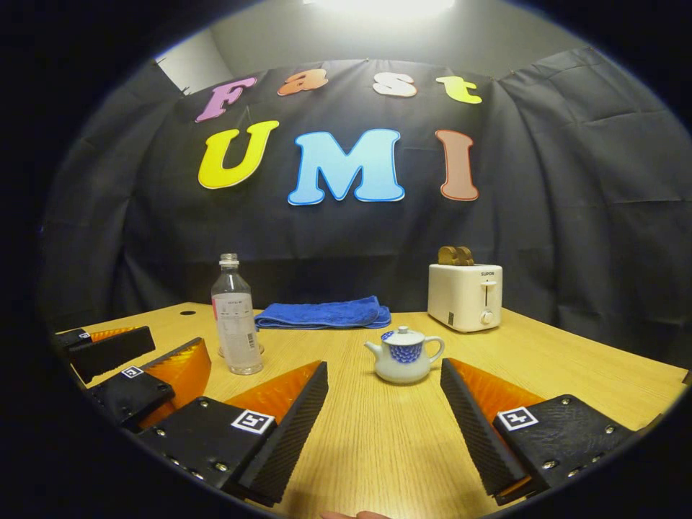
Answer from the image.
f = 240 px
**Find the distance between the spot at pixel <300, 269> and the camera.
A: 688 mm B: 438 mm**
A

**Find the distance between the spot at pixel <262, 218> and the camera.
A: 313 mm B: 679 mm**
B

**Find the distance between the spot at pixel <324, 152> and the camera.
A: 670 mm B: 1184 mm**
A

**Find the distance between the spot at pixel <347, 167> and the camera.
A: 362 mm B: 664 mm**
B

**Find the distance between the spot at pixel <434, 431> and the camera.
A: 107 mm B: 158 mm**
B

